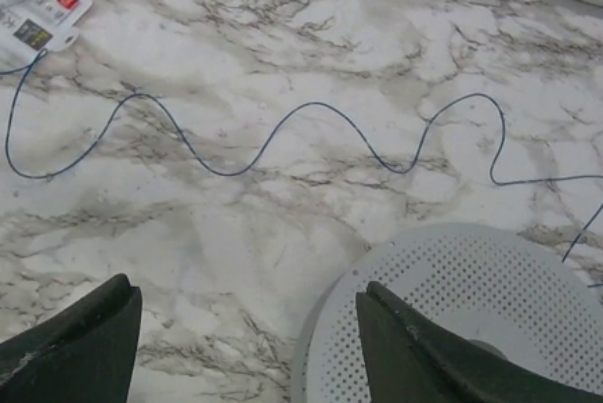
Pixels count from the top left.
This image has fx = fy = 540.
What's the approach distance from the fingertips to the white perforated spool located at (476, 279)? Approximately 10.7 centimeters
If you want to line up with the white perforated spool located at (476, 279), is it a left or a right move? Right
